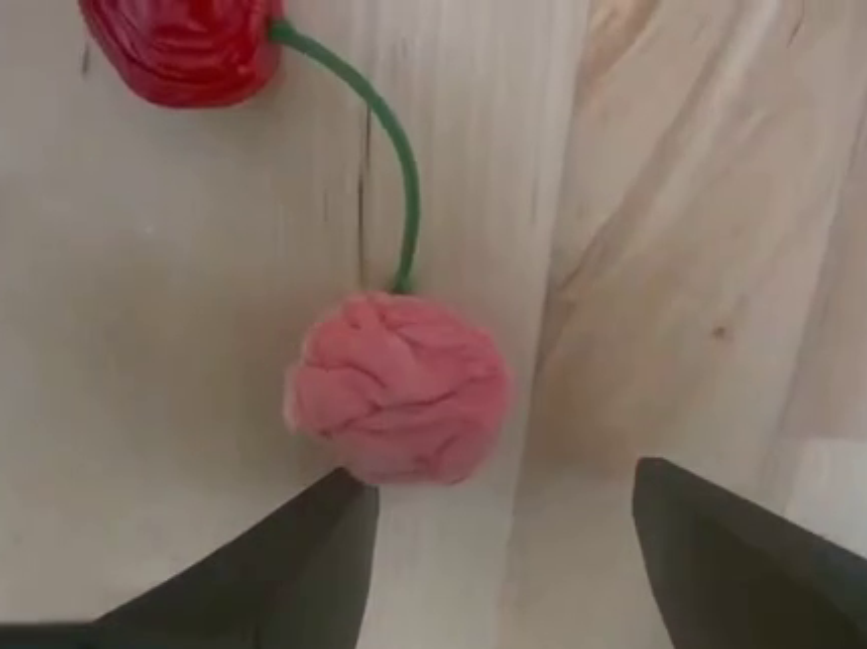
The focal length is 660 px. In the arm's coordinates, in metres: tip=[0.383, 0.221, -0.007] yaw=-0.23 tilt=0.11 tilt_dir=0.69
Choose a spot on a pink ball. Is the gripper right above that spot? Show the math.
Pink ball: pixel (398, 375)
Going straight down, the gripper lands at: (514, 471)
Offset right in the picture ≈ -0.019 m
Offset up in the picture ≈ 0.021 m
Picture right, in the arm's axes = (cos(yaw), sin(yaw)) = (cos(-0.23), sin(-0.23)) = (0.974, -0.228)
Picture up, in the arm's axes = (-sin(yaw), cos(yaw)) = (0.228, 0.974)
Move = offset right · picture right + offset up · picture up = -0.019 · (0.974, -0.228) + 0.021 · (0.228, 0.974) = (-0.014, 0.025) m
Target = tip + move = (0.383, 0.221) + (-0.014, 0.025) = (0.369, 0.246) m
Length of the move = √((-0.014)² + 0.025²) = 0.029 m
Lined up (within 0.02 m)? 0.029 ≥ 0.02, so no
